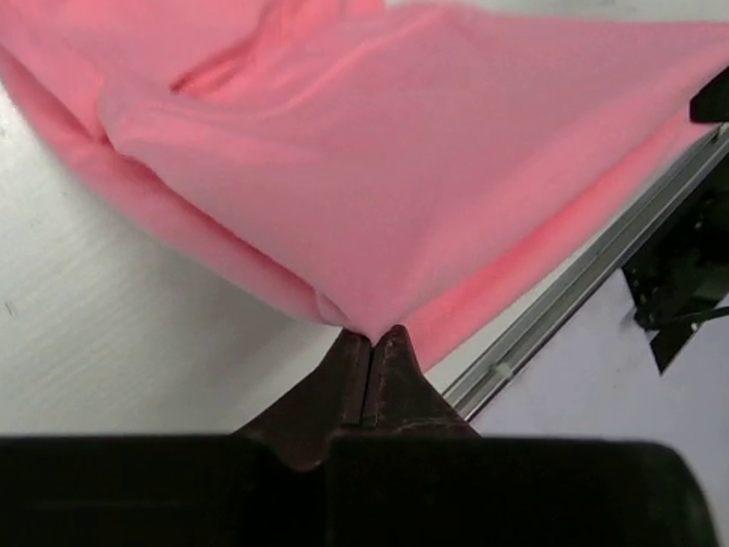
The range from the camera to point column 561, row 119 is 8 in.
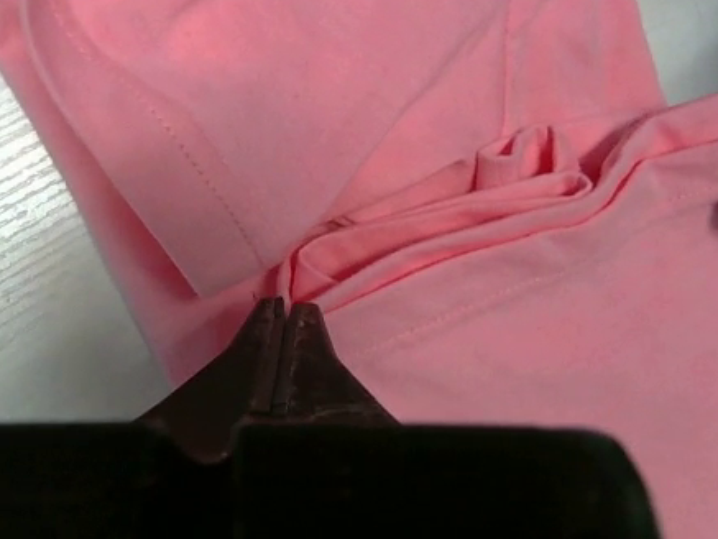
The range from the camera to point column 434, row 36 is 7 in.
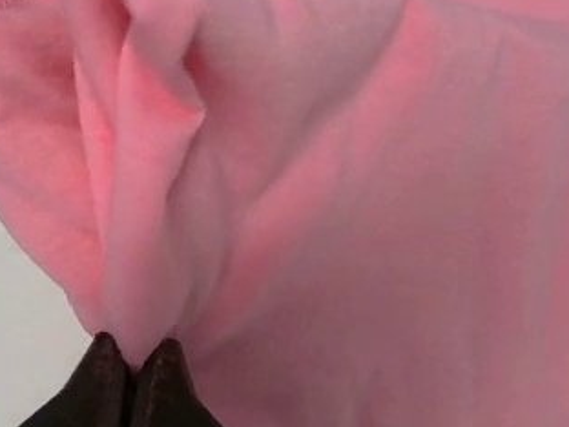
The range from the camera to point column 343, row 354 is 8 in.
